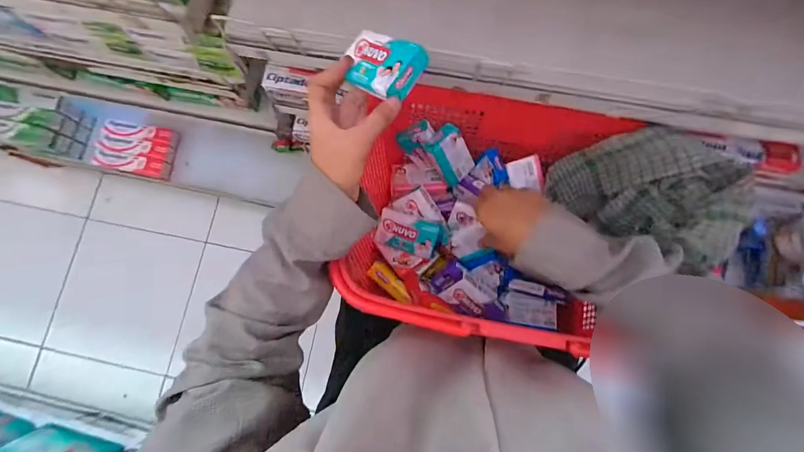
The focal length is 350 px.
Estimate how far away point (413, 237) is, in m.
0.47
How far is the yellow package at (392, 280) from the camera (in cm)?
50.0
